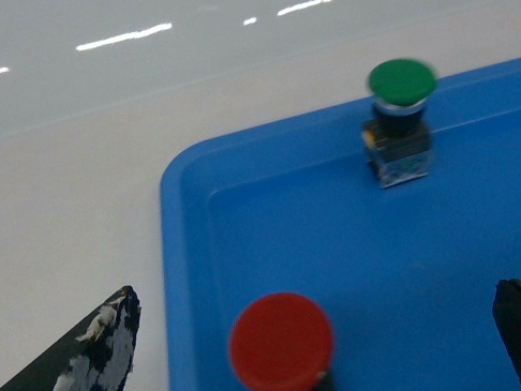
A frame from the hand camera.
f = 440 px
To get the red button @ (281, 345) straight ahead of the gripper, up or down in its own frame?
For pointing at the red button @ (281, 345), the required vertical shift in the end effector's frame is down.

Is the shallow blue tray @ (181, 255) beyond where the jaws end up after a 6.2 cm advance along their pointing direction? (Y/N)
Y

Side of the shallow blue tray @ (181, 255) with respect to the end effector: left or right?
Left, as far as I can tell.

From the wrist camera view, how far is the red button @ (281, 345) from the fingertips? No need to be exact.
8 cm, roughly.

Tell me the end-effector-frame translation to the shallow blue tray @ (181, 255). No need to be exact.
The gripper should go 7 cm to the left, 9 cm down and 13 cm forward.

